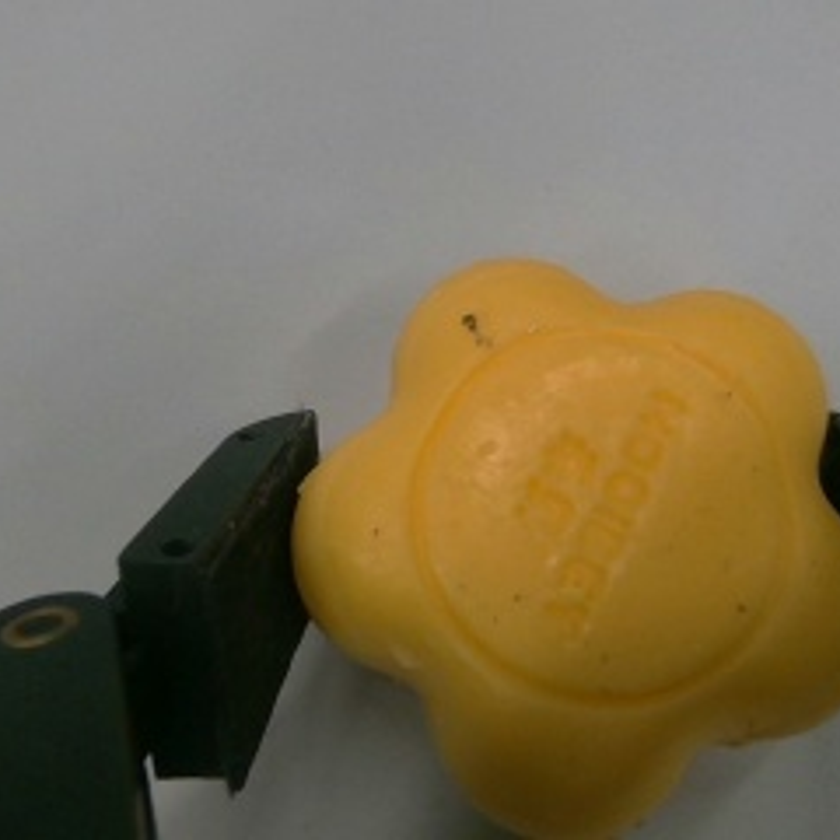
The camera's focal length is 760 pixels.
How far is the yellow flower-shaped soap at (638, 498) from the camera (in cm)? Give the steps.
True size: about 5.4 cm
Opposite edges: (356, 655), (824, 395)
Apparent size = sqrt((824 - 356)^2 + (655 - 395)^2) = 535 px
Distance from the camera = focal length * true size / apparent size = 760 * 5.4 / 535 = 7.7 cm
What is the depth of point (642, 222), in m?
0.126
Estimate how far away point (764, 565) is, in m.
0.078
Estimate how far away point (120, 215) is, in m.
0.126
